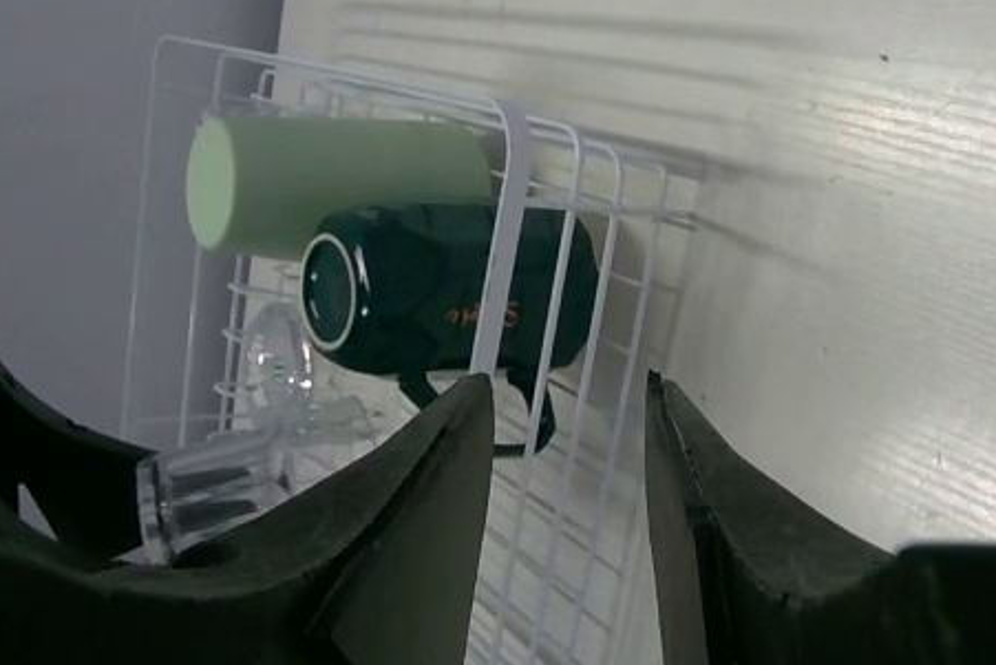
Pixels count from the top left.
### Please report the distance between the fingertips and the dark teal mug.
19.8 centimeters

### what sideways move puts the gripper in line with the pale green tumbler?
14.1 centimeters to the left

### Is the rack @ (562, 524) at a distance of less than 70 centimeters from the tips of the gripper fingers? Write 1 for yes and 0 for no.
1

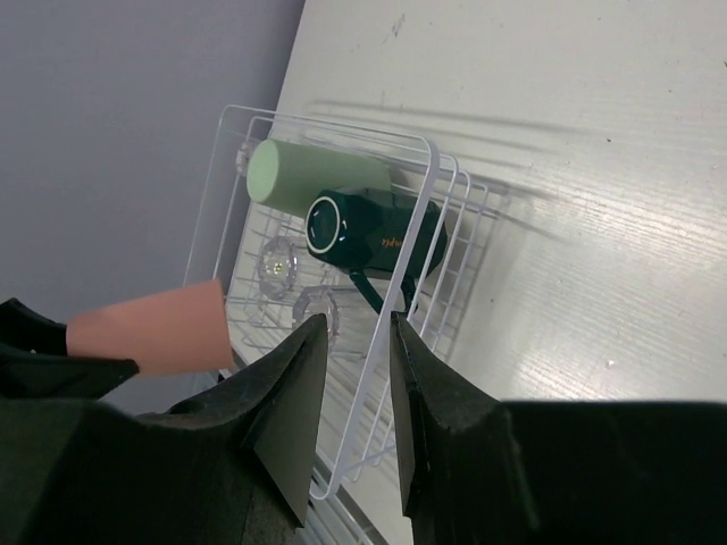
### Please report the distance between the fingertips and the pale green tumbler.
28.1 centimeters

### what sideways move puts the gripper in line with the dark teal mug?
1.0 centimeters to the left

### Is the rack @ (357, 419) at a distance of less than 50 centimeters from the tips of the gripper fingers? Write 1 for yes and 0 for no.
1

